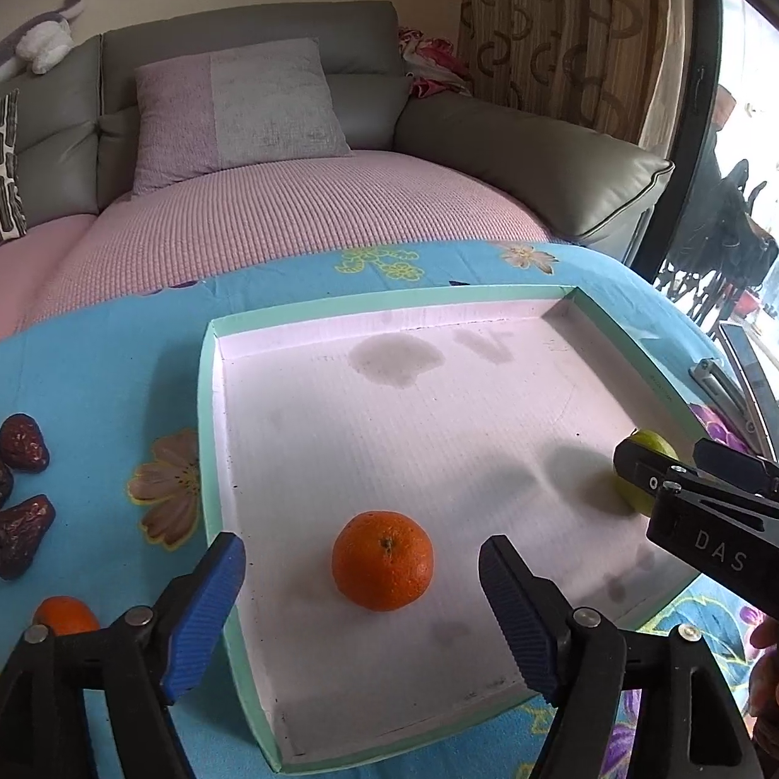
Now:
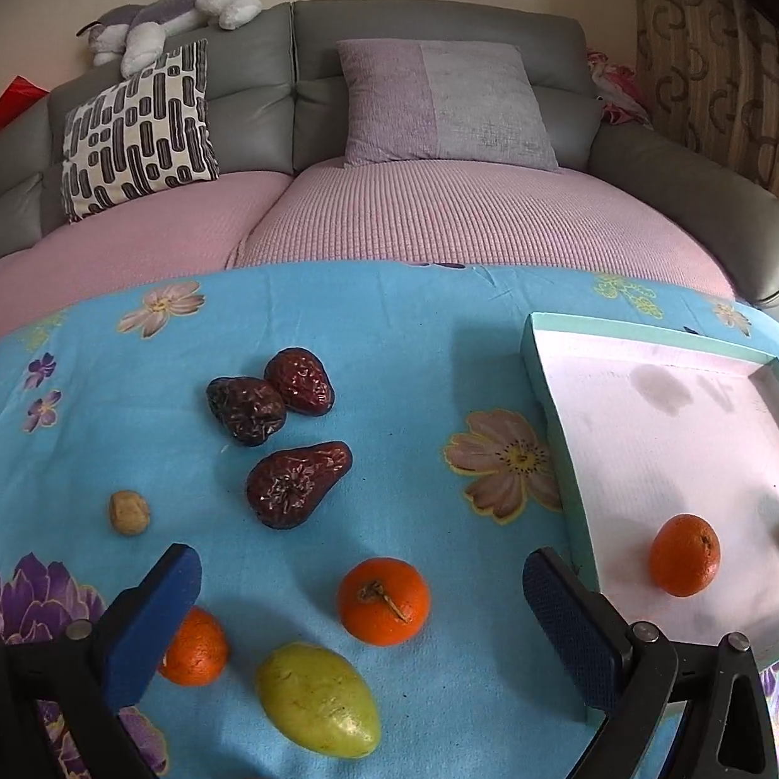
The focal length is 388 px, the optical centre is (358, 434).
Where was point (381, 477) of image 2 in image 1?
[77, 520]
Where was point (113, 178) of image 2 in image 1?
out of view
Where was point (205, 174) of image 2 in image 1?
[14, 232]
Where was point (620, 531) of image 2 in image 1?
[305, 540]
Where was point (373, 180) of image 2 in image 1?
[153, 207]
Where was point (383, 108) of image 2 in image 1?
[167, 130]
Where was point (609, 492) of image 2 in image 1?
[292, 497]
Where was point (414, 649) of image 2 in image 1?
hidden
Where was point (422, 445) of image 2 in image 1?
[110, 483]
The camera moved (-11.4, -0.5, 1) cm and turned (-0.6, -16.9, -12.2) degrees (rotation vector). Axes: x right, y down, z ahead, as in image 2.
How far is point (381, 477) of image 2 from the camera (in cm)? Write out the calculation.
Match in image 1: (77, 520)
Lens distortion: too large to triangulate
Depth by eye ≈ 19.3 cm
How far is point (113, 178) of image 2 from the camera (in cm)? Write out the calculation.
Match in image 1: out of view, so can't triangulate
Depth by eye ≈ 53.9 cm
